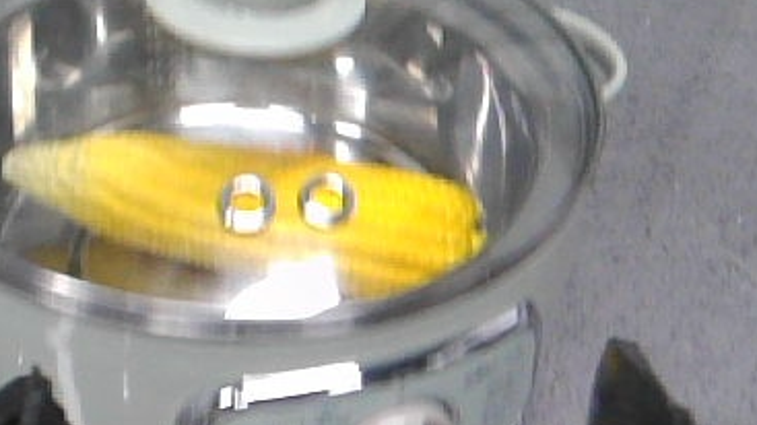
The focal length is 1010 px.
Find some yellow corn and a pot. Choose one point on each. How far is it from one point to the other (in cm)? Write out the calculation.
Yellow corn: pixel (151, 190), depth ≈ 36.3 cm
Pot: pixel (269, 401), depth ≈ 26.7 cm
Offset in the image plane ≈ 7.8 cm
Depth offset = 36.3 − 26.7 = 9.6 cm
Total distance = √(offset in the image plane² + depth offset²) = √(7.8² + 9.6²) = 12.4 cm
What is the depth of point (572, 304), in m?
0.46
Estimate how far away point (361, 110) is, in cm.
41.6
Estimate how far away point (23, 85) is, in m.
0.38
